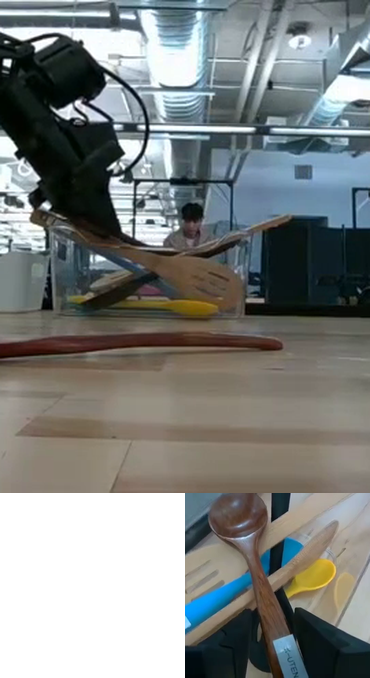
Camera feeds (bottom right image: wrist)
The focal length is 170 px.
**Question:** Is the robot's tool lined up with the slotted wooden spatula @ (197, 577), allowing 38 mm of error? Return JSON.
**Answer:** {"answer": false}

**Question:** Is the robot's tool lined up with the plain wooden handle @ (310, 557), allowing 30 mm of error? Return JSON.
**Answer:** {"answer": false}

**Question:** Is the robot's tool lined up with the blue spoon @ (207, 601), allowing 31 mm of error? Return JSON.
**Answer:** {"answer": false}

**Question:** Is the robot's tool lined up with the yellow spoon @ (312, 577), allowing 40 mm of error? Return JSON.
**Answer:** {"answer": false}

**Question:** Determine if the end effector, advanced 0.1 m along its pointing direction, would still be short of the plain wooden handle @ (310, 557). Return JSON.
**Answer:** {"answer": false}

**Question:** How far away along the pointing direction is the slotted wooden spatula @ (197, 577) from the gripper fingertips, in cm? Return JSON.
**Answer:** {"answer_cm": 7}

